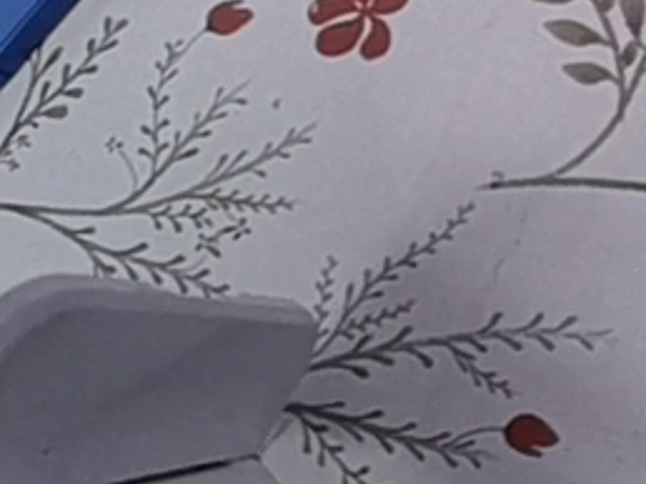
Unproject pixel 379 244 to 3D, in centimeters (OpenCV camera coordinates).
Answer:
(0.8, 0.0, 12.4)

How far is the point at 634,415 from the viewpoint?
0.106 m

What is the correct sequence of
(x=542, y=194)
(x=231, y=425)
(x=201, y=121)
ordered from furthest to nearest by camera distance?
(x=201, y=121) > (x=542, y=194) > (x=231, y=425)

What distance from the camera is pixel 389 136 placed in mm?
126

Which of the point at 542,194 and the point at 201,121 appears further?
the point at 201,121

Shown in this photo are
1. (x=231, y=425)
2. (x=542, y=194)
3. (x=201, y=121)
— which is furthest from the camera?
(x=201, y=121)

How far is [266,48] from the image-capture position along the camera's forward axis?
0.449 feet

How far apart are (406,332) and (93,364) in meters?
0.062

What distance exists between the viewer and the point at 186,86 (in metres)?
0.142

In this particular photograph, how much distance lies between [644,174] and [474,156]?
0.024 m

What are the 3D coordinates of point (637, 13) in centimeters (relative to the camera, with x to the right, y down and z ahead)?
(4.5, -3.3, 11.5)

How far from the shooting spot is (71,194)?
0.148m

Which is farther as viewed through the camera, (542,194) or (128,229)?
(128,229)

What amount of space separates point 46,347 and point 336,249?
6.9 cm

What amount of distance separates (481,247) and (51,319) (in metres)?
0.071

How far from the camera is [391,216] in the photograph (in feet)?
0.407

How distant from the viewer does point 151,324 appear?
2.79 inches

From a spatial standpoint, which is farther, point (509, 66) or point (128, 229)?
point (128, 229)

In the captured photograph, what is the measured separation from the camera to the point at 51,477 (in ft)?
0.222

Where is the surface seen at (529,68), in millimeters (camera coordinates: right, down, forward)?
(30, -25, 119)

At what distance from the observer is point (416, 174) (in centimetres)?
12.4

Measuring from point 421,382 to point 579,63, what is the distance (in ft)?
0.166

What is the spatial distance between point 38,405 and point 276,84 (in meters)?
0.082
